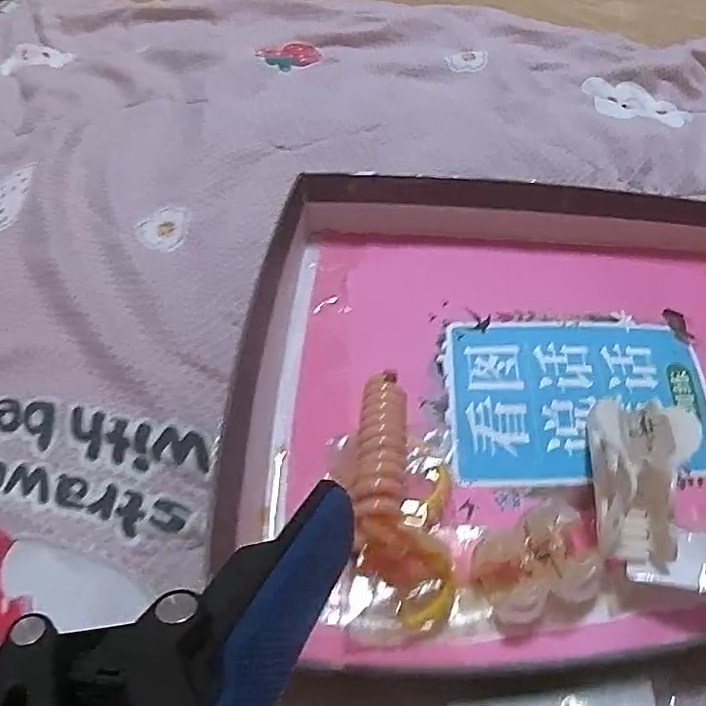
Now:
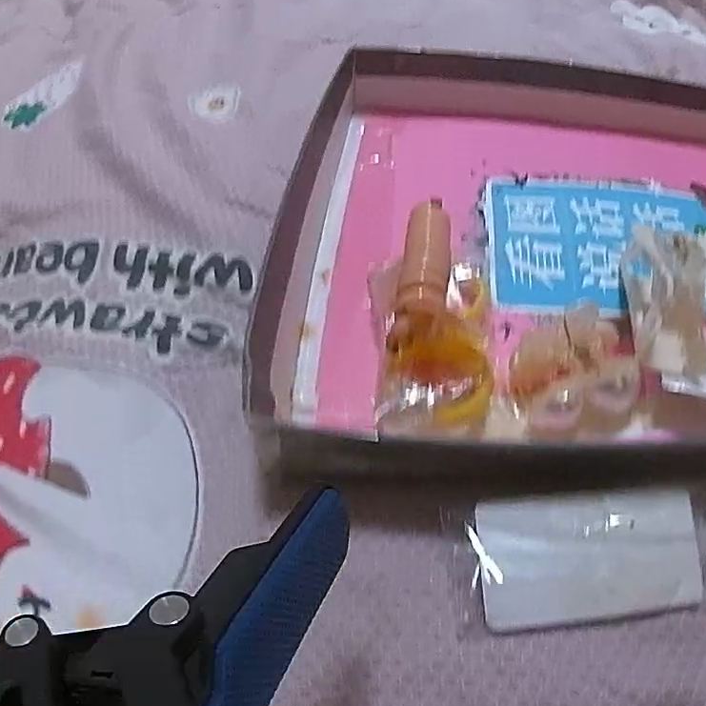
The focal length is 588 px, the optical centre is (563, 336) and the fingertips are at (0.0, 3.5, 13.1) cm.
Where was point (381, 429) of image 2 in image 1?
[348, 631]
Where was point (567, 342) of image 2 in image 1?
[527, 545]
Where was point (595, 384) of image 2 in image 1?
[557, 583]
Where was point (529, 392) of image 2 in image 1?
[492, 582]
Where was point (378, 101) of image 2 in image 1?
[333, 226]
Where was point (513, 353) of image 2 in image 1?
[474, 545]
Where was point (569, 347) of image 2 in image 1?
[529, 550]
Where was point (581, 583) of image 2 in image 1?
out of view
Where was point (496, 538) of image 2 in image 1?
out of view
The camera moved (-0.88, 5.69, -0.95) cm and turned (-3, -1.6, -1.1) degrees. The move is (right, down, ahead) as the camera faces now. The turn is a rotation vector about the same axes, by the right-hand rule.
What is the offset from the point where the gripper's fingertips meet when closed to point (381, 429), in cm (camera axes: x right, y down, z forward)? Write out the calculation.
Match in image 1: (348, 631)
Lens distortion: too large to triangulate
Depth by eye ≈ 18.3 cm
Right of the camera ≈ -5.9 cm
Down from the camera ≈ 3.0 cm
Offset = (right, down, depth) - fingertips = (-5.9, 3.0, 18.3) - (0.0, 3.5, 13.1) = (-5.9, -0.5, 5.2) cm
If I closed now, would that point be between the fingertips? no
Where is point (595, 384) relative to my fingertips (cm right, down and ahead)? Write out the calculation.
Match in image 1: (557, 583)
Lens distortion: too large to triangulate
Depth by eye ≈ 19.9 cm
Right of the camera = (x - centre x) × depth / focal length = (595 - 563) × 19.9 / 588 = 1.1 cm
Down from the camera = (y - centre y) × depth / focal length = (384 - 336) × 19.9 / 588 = 1.6 cm
Offset = (right, down, depth) - fingertips = (1.1, 1.6, 19.9) - (0.0, 3.5, 13.1) = (1.1, -1.9, 6.8) cm
If I closed now, would that point be between the fingertips? no
